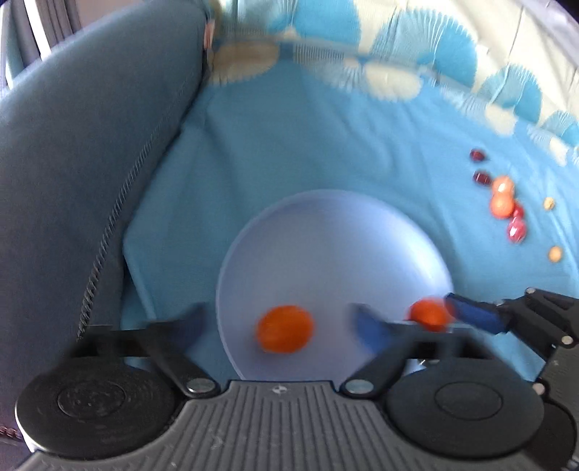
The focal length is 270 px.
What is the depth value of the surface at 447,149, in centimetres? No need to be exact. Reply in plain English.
Looking through the camera, the surface at 447,149 is about 34 cm away.
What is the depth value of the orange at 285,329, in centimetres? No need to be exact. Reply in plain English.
Looking through the camera, the orange at 285,329 is about 18 cm away.
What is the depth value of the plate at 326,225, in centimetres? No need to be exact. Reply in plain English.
Looking through the camera, the plate at 326,225 is about 24 cm away.
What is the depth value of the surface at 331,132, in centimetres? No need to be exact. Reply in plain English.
Looking through the camera, the surface at 331,132 is about 33 cm away.
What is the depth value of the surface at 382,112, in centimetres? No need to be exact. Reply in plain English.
Looking through the camera, the surface at 382,112 is about 37 cm away.
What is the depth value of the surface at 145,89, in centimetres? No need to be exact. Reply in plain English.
Looking through the camera, the surface at 145,89 is about 23 cm away.
